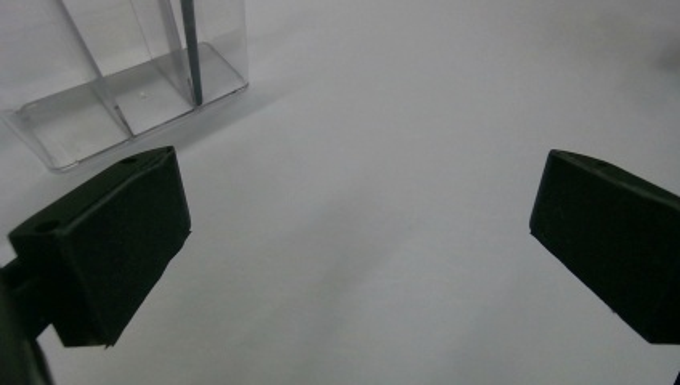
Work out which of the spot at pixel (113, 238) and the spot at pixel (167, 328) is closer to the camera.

The spot at pixel (113, 238).

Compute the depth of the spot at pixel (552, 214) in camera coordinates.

82 millimetres.

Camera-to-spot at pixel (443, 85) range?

274 millimetres.

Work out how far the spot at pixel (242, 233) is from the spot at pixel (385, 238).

78 millimetres.

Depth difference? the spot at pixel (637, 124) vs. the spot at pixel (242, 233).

101 millimetres.

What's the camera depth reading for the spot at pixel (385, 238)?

197 millimetres.

